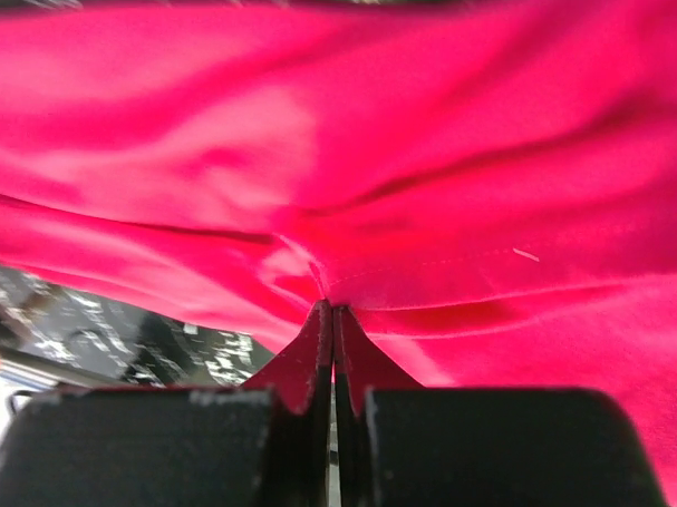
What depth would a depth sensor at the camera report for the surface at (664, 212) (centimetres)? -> 11.7 centimeters
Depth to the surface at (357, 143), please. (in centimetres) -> 14.3 centimeters
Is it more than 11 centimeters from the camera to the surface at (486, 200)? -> Yes
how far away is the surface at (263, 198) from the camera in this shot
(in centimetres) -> 17.6 centimeters
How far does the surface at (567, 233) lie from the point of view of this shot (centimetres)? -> 13.5 centimeters
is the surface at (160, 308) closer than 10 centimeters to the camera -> No
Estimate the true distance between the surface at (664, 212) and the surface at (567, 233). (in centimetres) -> 2.5 centimeters
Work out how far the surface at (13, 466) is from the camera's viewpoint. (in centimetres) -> 3.0 centimeters
